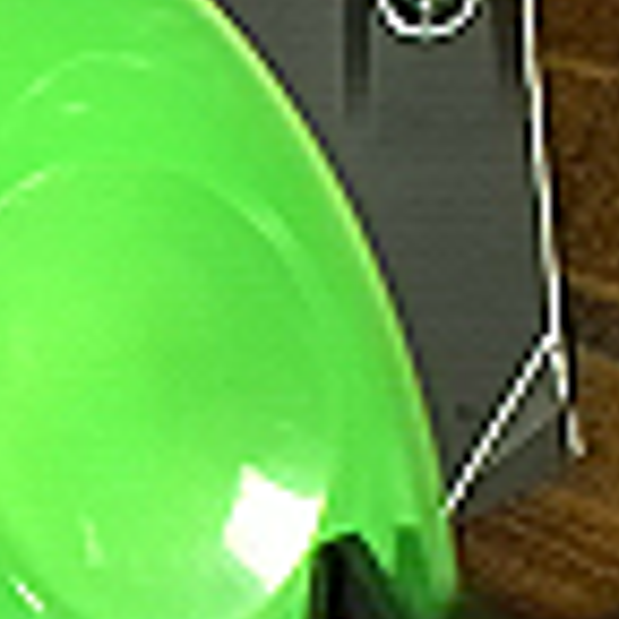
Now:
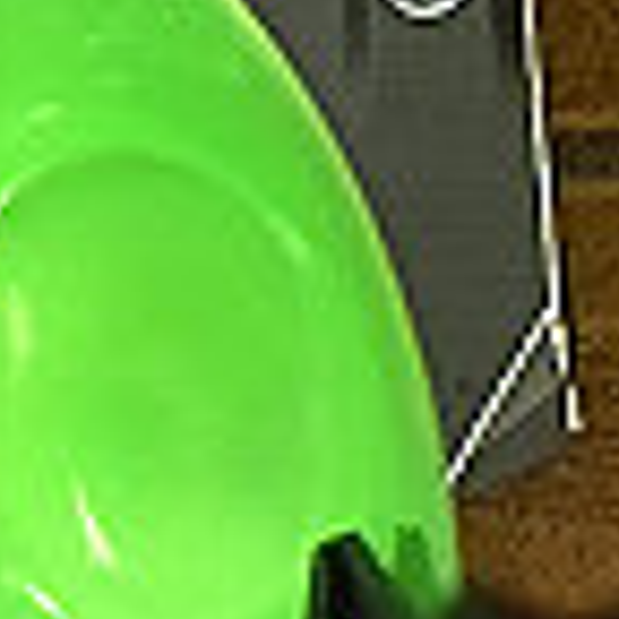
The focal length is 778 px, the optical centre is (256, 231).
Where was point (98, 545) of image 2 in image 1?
out of view
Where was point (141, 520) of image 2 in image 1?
out of view
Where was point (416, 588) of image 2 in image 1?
on the gripper
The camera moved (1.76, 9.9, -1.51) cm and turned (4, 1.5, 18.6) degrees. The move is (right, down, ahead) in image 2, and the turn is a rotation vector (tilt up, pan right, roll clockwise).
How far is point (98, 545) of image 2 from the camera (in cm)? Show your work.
Same point in image 1: out of view, so can't triangulate
Estimated depth ≈ 17.3 cm
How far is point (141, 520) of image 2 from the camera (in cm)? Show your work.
Same point in image 1: out of view, so can't triangulate
Estimated depth ≈ 16.8 cm
